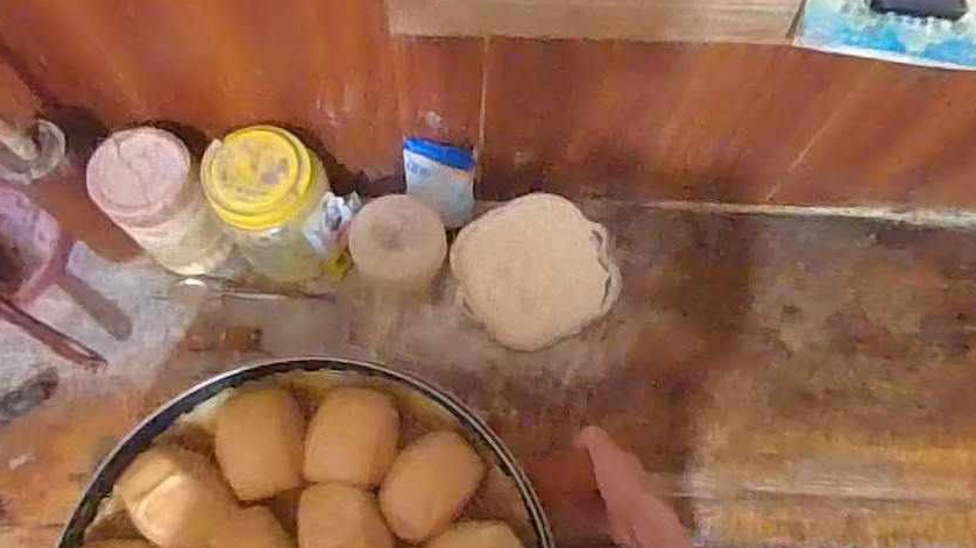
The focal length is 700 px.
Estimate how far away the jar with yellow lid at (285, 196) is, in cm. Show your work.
Opposite edges: (233, 130), (323, 280)
Actual size: about 21.5 cm
Size in the image = sqrt((323 - 233)^2 + (280 - 130)^2) = 175 px
Depth = focal length * actual size / size in the image = 700 * 21.5 / 175 = 86.0 cm
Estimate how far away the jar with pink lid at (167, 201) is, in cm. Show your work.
Opposite edges: (103, 140), (227, 260)
Actual size: about 21.4 cm
Size in the image = sqrt((227 - 103)^2 + (260 - 140)^2) = 173 px
Depth = focal length * actual size / size in the image = 700 * 21.4 / 173 = 86.6 cm
